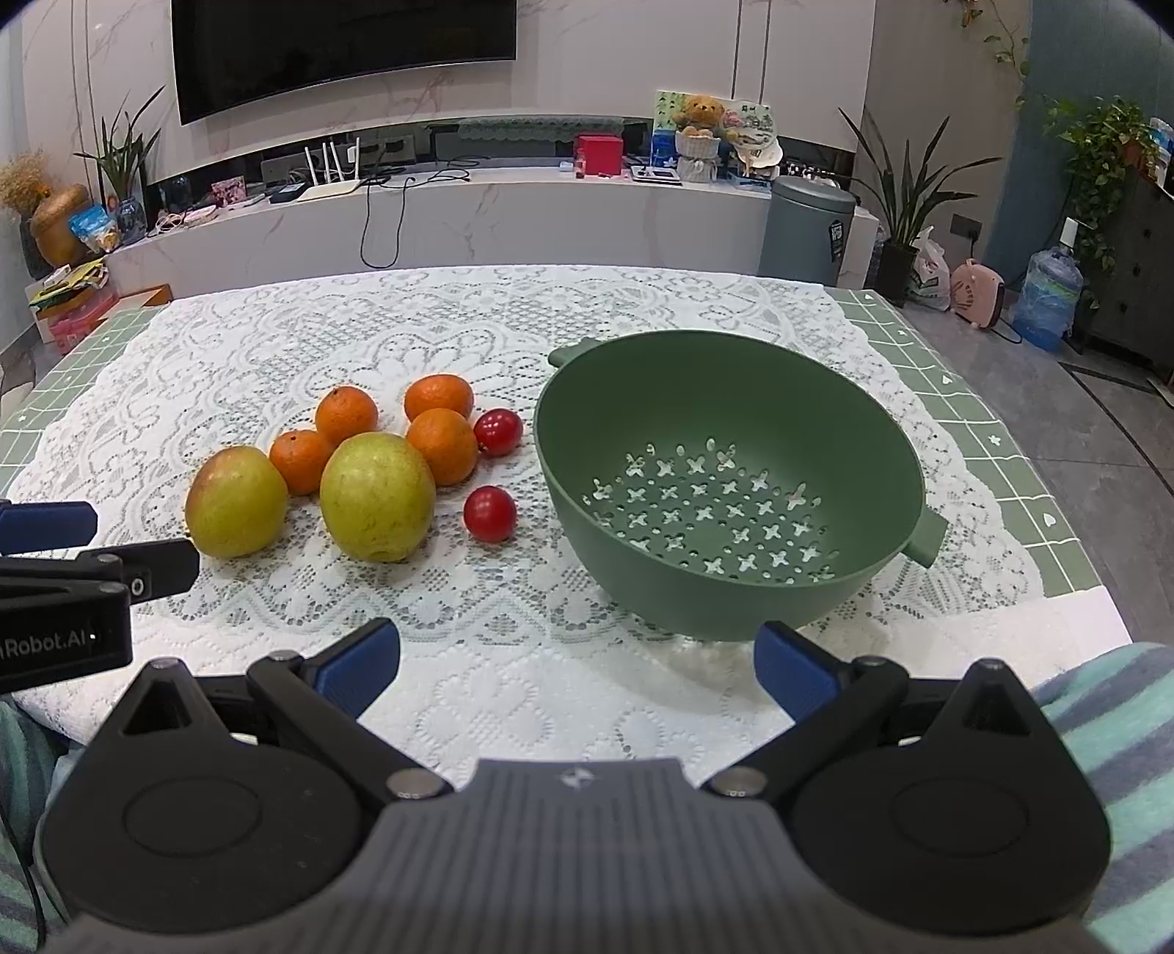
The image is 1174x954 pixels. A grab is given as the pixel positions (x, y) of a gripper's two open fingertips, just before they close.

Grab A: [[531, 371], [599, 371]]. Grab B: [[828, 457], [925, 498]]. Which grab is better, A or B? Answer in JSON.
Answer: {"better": "B", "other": "slips"}

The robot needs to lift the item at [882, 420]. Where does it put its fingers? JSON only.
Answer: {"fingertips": [[769, 574], [786, 677]]}

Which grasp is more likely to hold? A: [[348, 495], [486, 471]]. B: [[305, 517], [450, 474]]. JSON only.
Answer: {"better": "B", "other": "finger_hits_object"}

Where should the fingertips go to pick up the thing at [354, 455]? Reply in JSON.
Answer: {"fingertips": [[307, 529], [452, 482]]}

